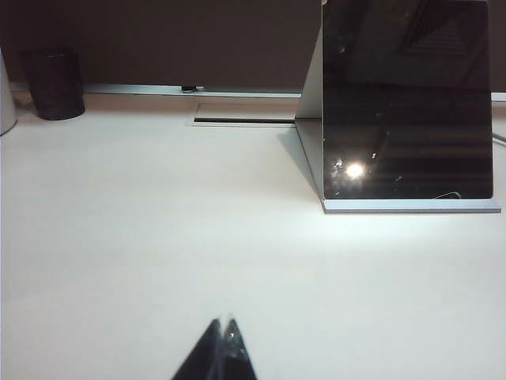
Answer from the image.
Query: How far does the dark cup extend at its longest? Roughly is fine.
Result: 10 centimeters
